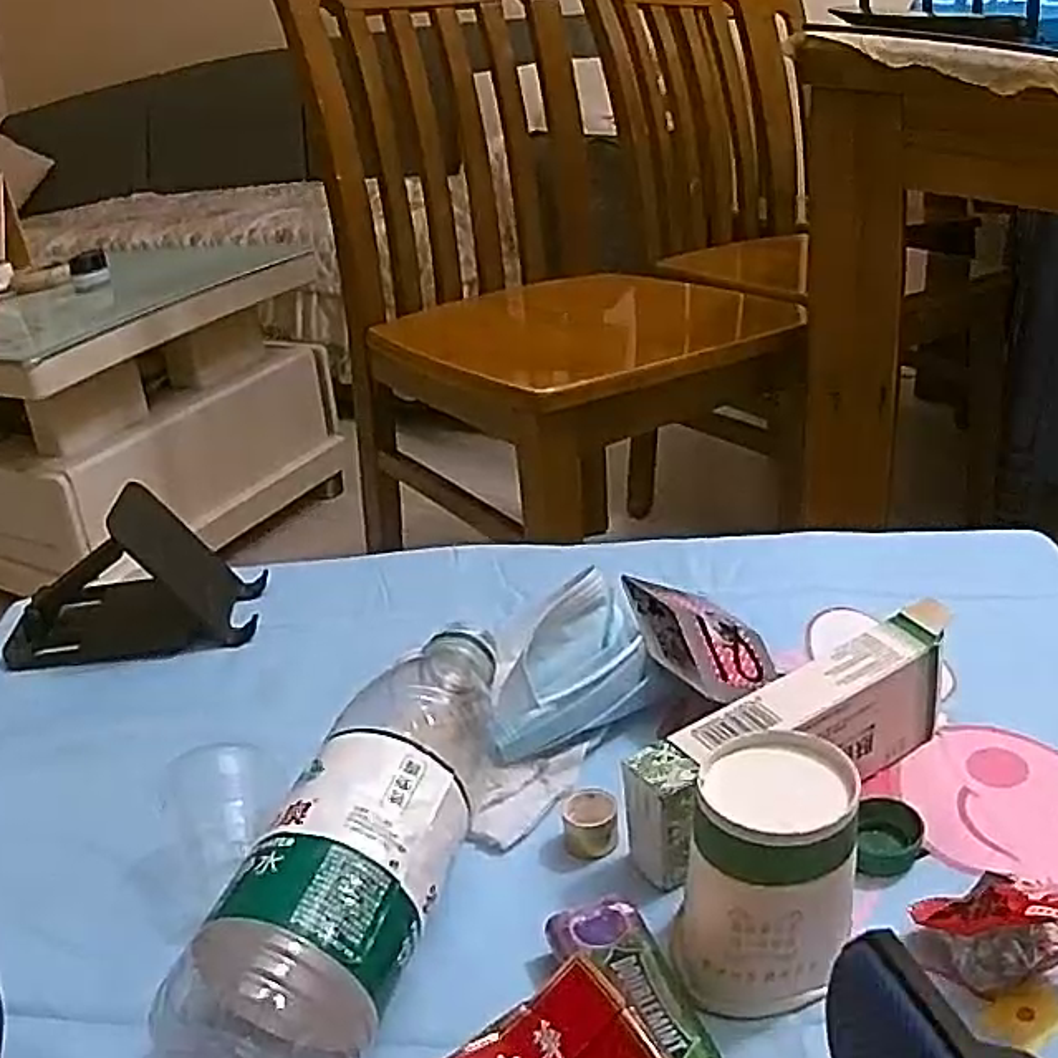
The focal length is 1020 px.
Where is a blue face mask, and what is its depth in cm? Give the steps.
Pixel: (568, 666)
Opposite edges: (535, 619), (593, 732)
Size in the image = sqrt((593 - 535)**2 + (732 - 619)**2) = 127 px
Real size ~ 5.5 cm
Distance from the camera = focal length * real size / size in the image = 1020 * 5.5 / 127 = 44.2 cm
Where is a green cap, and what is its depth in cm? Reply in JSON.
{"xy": [891, 840], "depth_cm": 35.4}
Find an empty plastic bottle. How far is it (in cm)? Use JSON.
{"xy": [336, 881], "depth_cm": 30.6}
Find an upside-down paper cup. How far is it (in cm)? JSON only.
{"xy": [767, 873], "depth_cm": 28.3}
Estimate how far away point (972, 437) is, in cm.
140.9
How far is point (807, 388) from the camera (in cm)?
96.7
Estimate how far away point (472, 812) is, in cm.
37.1
